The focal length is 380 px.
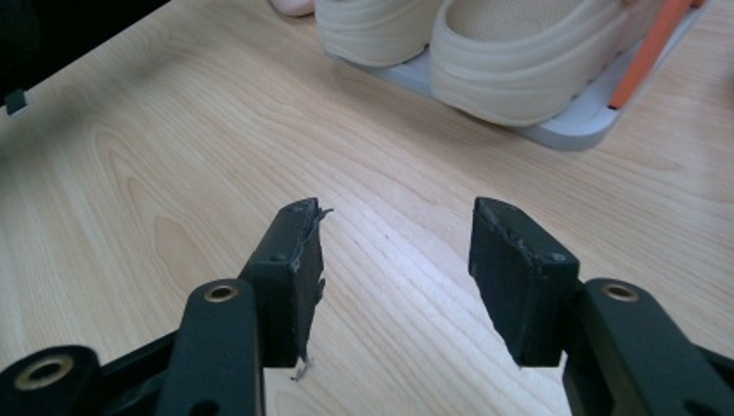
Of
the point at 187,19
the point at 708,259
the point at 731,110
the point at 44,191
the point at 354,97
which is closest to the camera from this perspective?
the point at 708,259

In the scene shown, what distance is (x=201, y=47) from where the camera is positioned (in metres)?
0.390

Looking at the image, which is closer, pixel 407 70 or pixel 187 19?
pixel 407 70

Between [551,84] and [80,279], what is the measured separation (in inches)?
12.42

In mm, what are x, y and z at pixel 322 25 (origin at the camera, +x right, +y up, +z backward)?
(-31, 130, -268)

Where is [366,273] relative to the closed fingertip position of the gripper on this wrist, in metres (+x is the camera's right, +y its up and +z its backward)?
(-0.009, -0.029, -0.093)

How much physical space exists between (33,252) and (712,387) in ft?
1.216

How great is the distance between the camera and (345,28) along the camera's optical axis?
0.255 meters

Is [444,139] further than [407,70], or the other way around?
[407,70]

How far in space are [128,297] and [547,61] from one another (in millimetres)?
276

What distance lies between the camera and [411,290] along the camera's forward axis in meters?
0.194

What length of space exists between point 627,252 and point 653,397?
0.160 metres

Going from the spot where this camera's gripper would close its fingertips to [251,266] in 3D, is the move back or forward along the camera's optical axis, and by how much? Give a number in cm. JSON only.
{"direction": "back", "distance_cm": 4.0}

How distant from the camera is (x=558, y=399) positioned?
15.3 cm

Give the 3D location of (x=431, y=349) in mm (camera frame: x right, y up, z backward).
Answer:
(31, -66, -175)

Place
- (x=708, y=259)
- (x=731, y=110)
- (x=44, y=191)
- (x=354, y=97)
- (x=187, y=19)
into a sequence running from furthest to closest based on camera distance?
(x=187, y=19) > (x=44, y=191) > (x=354, y=97) > (x=731, y=110) > (x=708, y=259)

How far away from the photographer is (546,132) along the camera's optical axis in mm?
217

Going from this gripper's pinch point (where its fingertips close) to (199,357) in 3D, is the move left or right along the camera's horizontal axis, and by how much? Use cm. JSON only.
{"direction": "left", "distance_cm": 3.3}

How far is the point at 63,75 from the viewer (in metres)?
0.431

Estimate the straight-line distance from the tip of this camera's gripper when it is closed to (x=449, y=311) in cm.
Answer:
8.9

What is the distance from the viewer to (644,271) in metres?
0.173

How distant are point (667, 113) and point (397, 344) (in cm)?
20.3

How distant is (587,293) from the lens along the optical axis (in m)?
0.067

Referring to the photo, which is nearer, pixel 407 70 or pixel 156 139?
pixel 407 70

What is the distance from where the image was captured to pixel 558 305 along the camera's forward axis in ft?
0.236

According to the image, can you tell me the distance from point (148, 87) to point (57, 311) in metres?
0.226

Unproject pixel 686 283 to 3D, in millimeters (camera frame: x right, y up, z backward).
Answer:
(142, -34, -166)
